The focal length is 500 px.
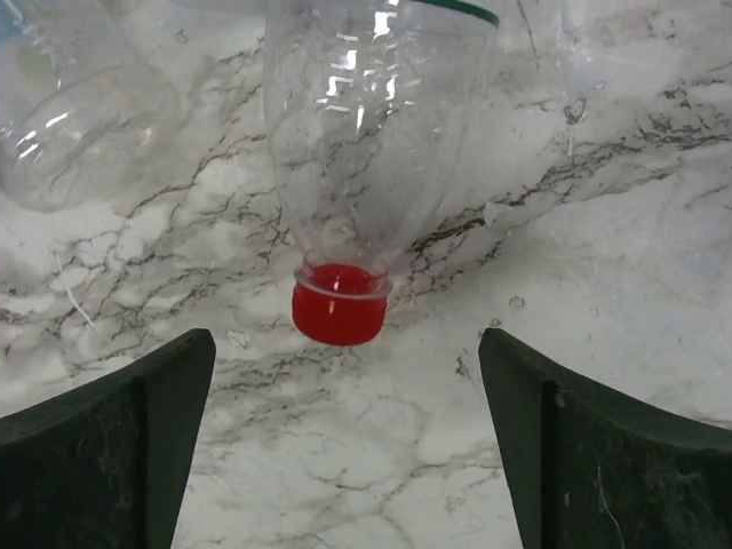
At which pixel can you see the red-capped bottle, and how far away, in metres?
(370, 113), 0.179 metres

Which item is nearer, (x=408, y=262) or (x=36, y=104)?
(x=36, y=104)

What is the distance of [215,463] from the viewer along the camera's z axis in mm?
251

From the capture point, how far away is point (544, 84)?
6.50 inches

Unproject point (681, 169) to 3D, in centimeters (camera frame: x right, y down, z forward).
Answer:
(10.6, -3.5, 16.6)

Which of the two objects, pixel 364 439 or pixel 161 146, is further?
pixel 364 439

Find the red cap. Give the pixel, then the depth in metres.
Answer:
(340, 303), 0.155 metres

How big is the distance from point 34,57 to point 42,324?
0.496 ft

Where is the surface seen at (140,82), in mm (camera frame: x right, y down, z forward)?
(-74, -63, 163)

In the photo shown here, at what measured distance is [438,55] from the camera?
0.168 meters

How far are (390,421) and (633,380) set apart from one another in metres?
0.101

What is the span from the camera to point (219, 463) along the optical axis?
25.0 centimetres

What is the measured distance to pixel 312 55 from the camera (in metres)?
0.176

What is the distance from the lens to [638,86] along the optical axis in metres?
0.160

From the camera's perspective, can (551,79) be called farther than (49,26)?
Yes

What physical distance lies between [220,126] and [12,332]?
16.0 centimetres

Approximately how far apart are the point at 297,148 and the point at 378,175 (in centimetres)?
3.2

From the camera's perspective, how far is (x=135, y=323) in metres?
0.231

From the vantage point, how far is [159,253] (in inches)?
8.48
